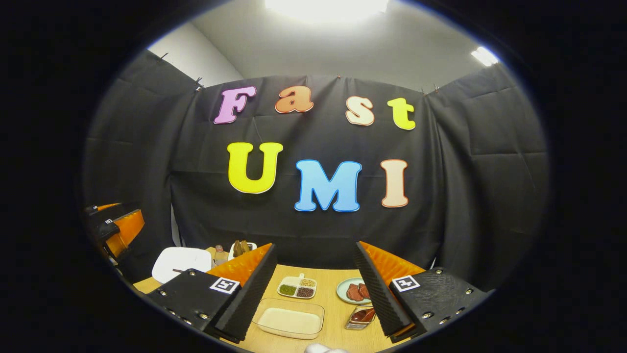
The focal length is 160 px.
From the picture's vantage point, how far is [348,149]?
2.795 ft

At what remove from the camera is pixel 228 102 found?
34.03 inches

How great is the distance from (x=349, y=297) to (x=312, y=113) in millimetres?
1075

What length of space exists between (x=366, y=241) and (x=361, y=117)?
0.834 metres

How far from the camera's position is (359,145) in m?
0.857

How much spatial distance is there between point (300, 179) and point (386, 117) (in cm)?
71.5

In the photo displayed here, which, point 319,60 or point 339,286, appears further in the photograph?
point 319,60

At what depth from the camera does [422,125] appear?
34.24 inches

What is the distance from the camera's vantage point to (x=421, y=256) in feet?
2.314

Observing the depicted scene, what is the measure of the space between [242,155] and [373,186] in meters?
0.762

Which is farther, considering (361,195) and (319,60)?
(319,60)

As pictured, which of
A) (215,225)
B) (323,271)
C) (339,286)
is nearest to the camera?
(339,286)

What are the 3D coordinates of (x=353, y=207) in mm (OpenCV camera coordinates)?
(213, 171, 832)

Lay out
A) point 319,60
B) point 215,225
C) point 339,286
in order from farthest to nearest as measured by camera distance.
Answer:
1. point 319,60
2. point 215,225
3. point 339,286

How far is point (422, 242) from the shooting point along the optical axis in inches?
28.81

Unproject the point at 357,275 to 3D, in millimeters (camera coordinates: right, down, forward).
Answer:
(211, 538, 630)

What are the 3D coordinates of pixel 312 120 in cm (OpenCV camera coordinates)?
(-1.1, -38.8, 86.1)

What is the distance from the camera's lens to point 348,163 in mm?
850

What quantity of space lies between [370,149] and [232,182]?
81.2 cm

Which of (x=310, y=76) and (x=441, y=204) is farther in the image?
(x=310, y=76)

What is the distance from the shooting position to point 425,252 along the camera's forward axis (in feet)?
2.285

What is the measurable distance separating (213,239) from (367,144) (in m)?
1.166

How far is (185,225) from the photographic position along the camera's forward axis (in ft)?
2.443
